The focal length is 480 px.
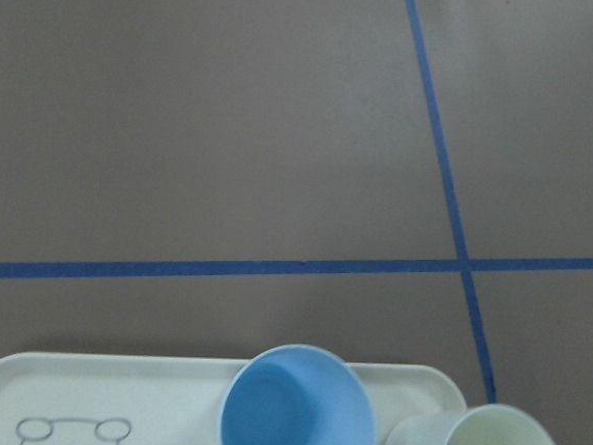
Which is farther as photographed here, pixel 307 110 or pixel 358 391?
pixel 307 110

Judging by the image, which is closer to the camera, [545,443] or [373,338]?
[545,443]

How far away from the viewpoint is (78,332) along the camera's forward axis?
0.938 feet

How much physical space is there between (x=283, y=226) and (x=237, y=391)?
0.117m

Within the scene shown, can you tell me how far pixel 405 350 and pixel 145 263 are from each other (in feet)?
0.618

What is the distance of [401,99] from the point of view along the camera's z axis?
415mm

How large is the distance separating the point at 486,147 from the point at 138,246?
304 millimetres

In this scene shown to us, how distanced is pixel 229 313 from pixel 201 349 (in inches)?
1.13

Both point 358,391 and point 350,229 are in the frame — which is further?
point 350,229

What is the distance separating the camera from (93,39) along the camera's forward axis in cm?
35.2

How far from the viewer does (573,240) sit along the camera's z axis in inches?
16.49

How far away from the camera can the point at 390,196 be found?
380mm

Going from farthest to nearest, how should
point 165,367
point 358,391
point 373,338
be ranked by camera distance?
point 373,338, point 165,367, point 358,391

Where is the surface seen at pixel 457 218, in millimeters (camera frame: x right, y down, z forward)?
(131, -3, 391)

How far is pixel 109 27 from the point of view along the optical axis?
0.359 metres

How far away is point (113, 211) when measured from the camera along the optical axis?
1.034 feet

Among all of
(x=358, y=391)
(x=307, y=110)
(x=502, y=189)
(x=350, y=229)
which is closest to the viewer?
(x=358, y=391)

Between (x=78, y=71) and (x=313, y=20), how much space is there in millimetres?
198

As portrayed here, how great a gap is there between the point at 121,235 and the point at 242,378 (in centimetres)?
12.0

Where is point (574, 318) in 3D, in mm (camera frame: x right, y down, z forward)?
(227, 78, 392)

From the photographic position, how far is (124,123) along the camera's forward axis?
0.337 metres

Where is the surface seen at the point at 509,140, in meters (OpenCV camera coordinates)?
(0.192, -0.074, 0.436)

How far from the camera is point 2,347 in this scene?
0.273 metres
